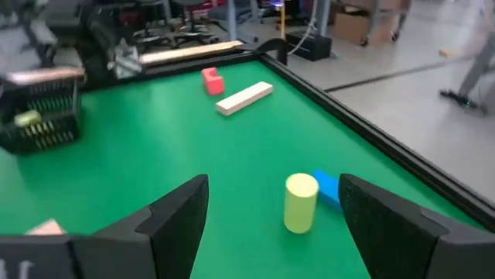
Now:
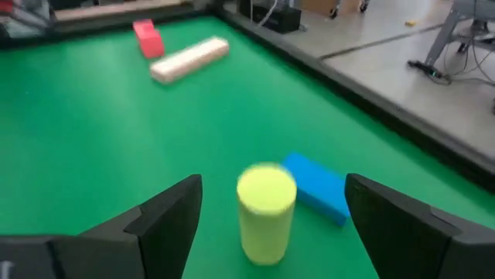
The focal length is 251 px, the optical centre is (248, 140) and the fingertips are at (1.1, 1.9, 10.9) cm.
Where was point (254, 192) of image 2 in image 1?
[295, 186]
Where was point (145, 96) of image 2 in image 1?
[212, 124]
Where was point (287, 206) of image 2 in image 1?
[313, 194]
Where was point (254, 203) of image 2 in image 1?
[294, 192]
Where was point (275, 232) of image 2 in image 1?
[305, 210]
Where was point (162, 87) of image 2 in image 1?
[223, 117]
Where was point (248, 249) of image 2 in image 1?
[286, 221]
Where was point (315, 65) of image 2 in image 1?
[339, 106]
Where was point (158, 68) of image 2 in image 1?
[222, 103]
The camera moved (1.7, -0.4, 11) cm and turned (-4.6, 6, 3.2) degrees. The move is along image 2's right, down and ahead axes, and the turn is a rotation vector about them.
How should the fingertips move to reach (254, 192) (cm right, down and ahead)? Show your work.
Match in image 1: (295, 186)
Lens distortion: small
With the camera's turn undone = (295, 186) rotated by (4.6, -6, -3.2) degrees = (270, 163)
Parallax in y = 163 − 192 = -29 px
Pixels from centre = 163 − 140 = 23 px
Depth = (focal length × move down − pixels from centre × move ahead) / parallax = (251 × (-0.4) − 23 × 11) / (-29) = (-100.4 − 253) / (-29) = -353.4 / (-29) = 12.2 cm
Right of the camera = (x − centre x) × depth / focal length = (254 − 248) × 12.2 / 251 = 0.3 cm
Down from the camera = (y − centre y) × depth / focal length = (192 − 140) × 12.2 / 251 = 2.5 cm
Offset = (right, down, depth) − fingertips = (0.3, 2.5, 12.2) − (1.1, 1.9, 10.9) = (-0.8, 0.6, 1.3) cm
Between the fingers? maybe
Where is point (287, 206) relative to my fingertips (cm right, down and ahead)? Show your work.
Match in image 1: (313, 194)
Lens distortion: small
With the camera's turn undone = (313, 194) rotated by (4.6, -6, -3.2) degrees = (287, 169)
Parallax in y = 169 − 206 = -37 px
Pixels from centre = 169 − 140 = 29 px
Depth = (focal length × move down − pixels from centre × move ahead) / parallax = (251 × (-0.4) − 29 × 11) / (-37) = (-100.4 − 319) / (-37) = -419.4 / (-37) = 11.3 cm
Right of the camera = (x − centre x) × depth / focal length = (287 − 248) × 11.3 / 251 = 1.8 cm
Down from the camera = (y − centre y) × depth / focal length = (206 − 140) × 11.3 / 251 = 3.0 cm
Offset = (right, down, depth) − fingertips = (1.8, 3.0, 11.3) − (1.1, 1.9, 10.9) = (0.7, 1.1, 0.4) cm
Between the fingers? maybe
